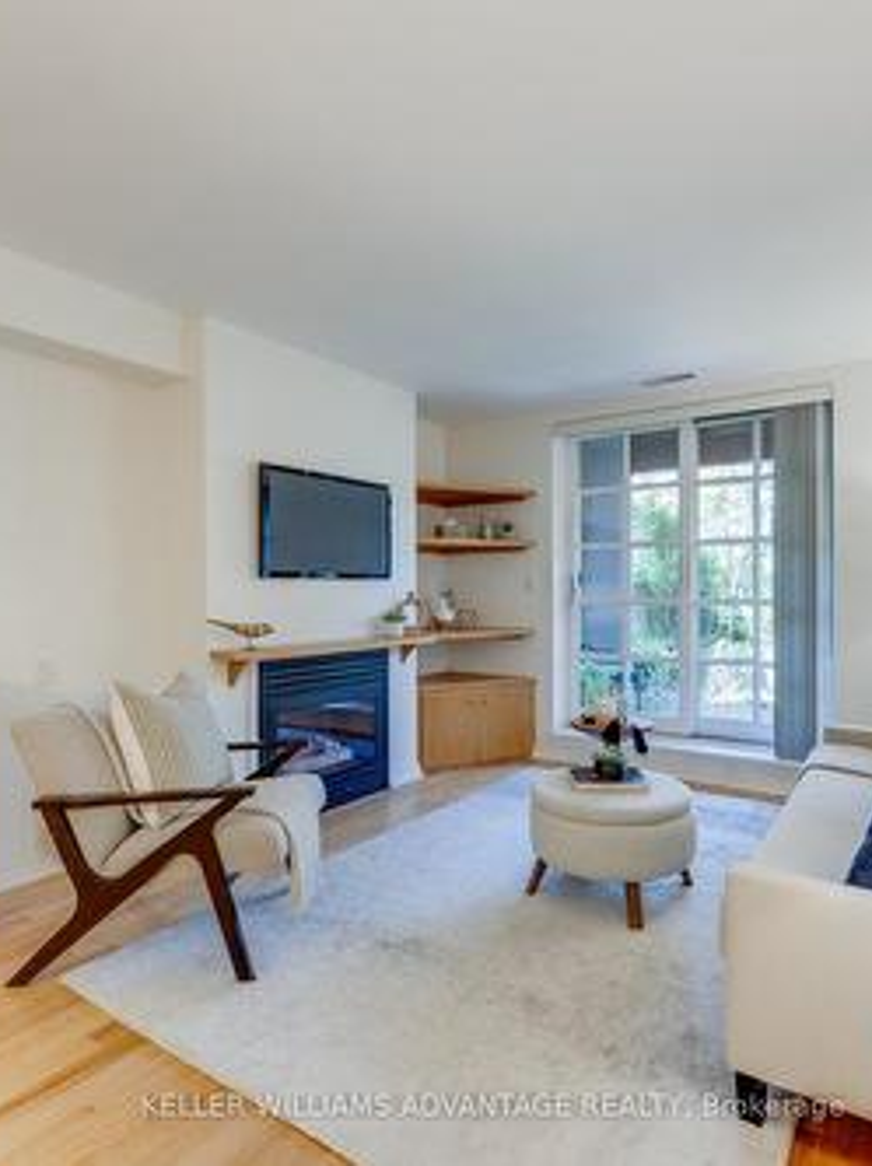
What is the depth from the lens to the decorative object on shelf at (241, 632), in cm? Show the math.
Edges: (208, 625), (275, 630)
Real size across the view ≈ 30.9 cm
Apparent size = √((275 - 208)² + (630 - 625)²) = 67 px
Focal length ≈ 740 px
Depth = focal length · real size / apparent size = 740 · 30.9 / 67 = 341.3 cm
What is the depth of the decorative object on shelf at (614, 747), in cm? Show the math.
Edges: (571, 728), (646, 728)
Real size across the view ≈ 28.5 cm
Apparent size = 646 - 571 = 75 px
Depth = focal length · real size / apparent size = 740 · 28.5 / 75 = 281.2 cm
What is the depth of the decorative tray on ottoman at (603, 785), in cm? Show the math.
Edges: (568, 778), (646, 782)
Real size across the view ≈ 29.6 cm
Apparent size = √((646 - 568)² + (782 - 778)²) = 78 px
Depth = focal length · real size / apparent size = 740 · 29.6 / 78 = 280.8 cm
